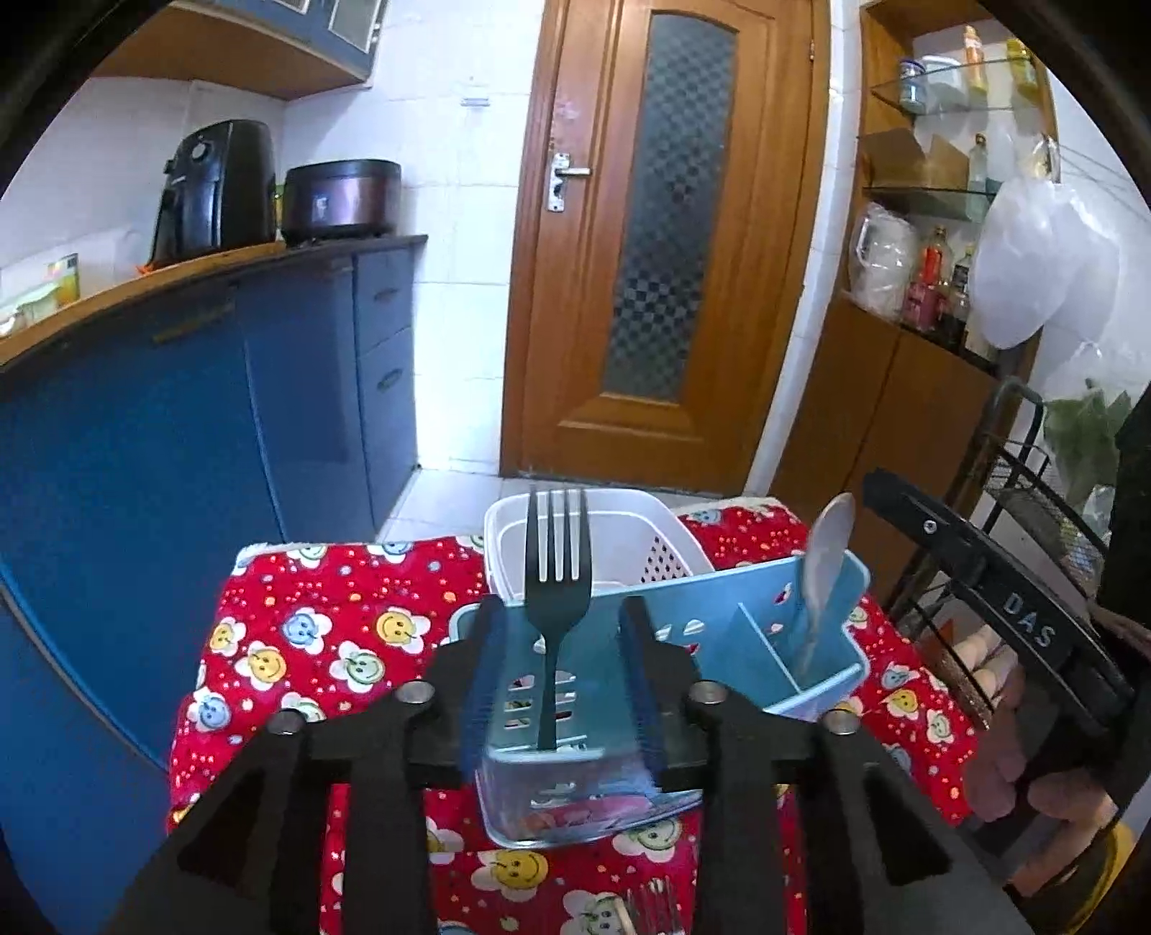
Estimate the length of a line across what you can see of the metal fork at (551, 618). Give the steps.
Actual span ≈ 1.9 cm
Endpoints: (528, 618), (581, 618)
Span in pixels = 581 - 528 = 53 px
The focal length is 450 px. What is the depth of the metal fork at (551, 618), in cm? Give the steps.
Distance from the camera = focal length × actual span / span in pixels = 450 × 1.9 / 53 = 16.1 cm
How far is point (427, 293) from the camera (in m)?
1.182
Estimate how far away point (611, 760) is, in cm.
11.3
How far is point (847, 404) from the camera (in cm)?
96.0
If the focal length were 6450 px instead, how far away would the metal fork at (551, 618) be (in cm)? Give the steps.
Distance from the camera = focal length × actual span / span in pixels = 6450 × 1.9 / 53 = 231.2 cm
